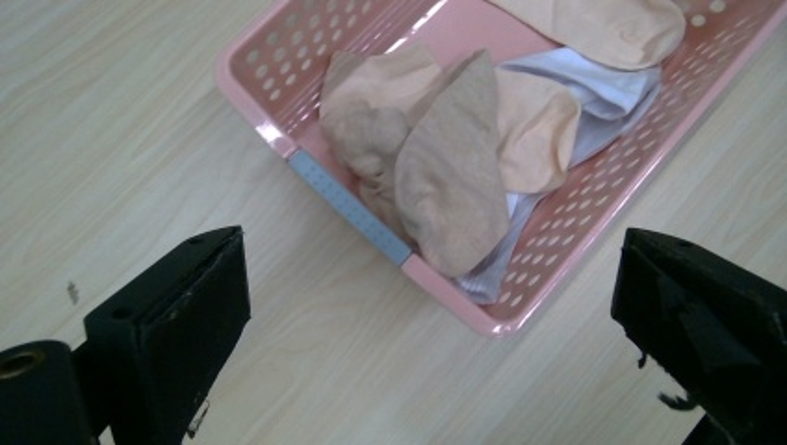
How long is the beige sock at <450, 190> physically, in meters? Roughly is fine. -> 0.12 m
Estimate, in the real 3D scene, the distance from the pink basket at <271, 67> to the beige sock at <450, 190>. I need it in meters. Roughly is fine. -> 0.13 m
Quick one: depth of the pink basket, in meters? Roughly is fine. -> 0.25 m
